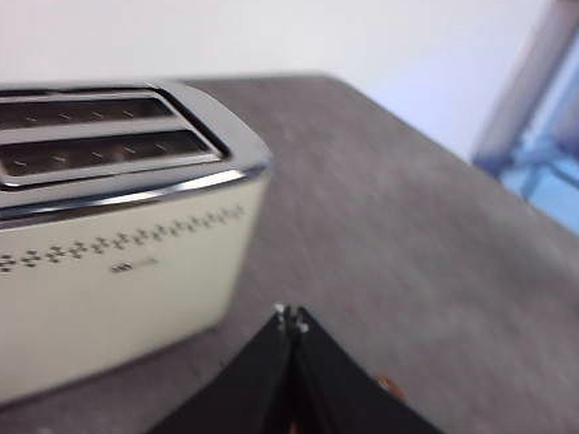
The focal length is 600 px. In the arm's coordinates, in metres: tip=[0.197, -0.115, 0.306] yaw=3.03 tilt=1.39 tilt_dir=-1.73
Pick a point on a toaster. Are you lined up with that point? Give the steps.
Toaster: pixel (57, 232)
Where the gripper would land if it went straight down: below the picture
Gap right in the picture ≈ -0.104 m
Gap up in the picture ≈ 0.187 m
Picture right, in the arm's axes = (cos(yaw), sin(yaw)) = (cos(3.03), sin(3.03)) = (-0.994, 0.111)
Picture up, in the arm's axes = (-sin(yaw), cos(yaw)) = (-0.111, -0.994)
Move = gap right · picture right + gap up · picture up = -0.104 · (-0.994, 0.111) + 0.187 · (-0.111, -0.994) = (0.083, -0.197) m
Target = tip + move = (0.197, -0.115) + (0.083, -0.197) = (0.280, -0.312) m
Length of the move = √(0.083² + (-0.197)²) = 0.214 m
Lined up (within 0.02 m)? 0.214 ≥ 0.02, so no
